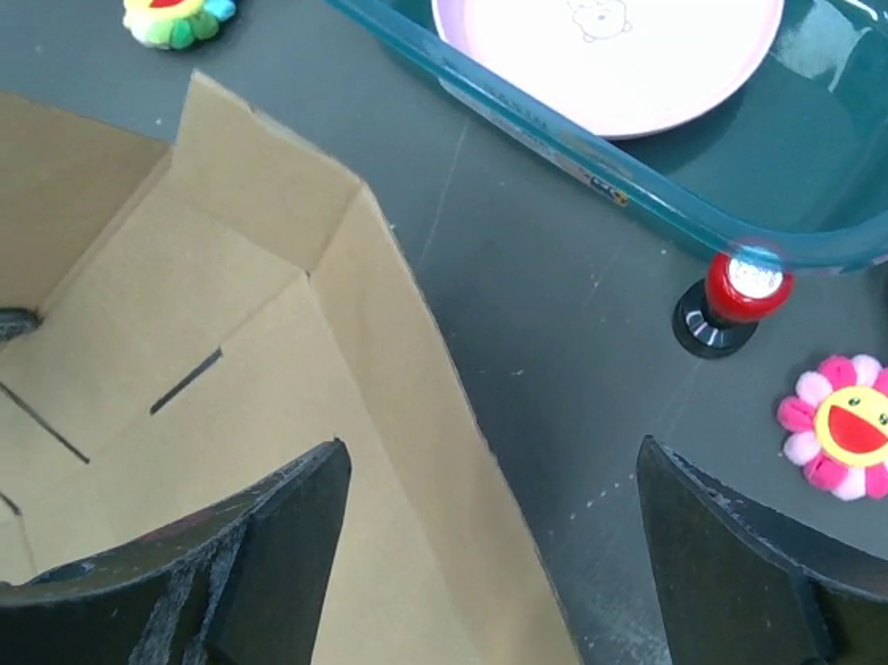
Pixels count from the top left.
> When the pink plate seen at (629, 61) is dragged toward the photo's centre, which side of it trails, left or right? Answer in JSON.
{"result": "right"}
> Suppose the image were accidentally flipped left-to-right. On which side of centre would the pink plate seen at (629, 61) then be, left or right? Answer in JSON.
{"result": "left"}
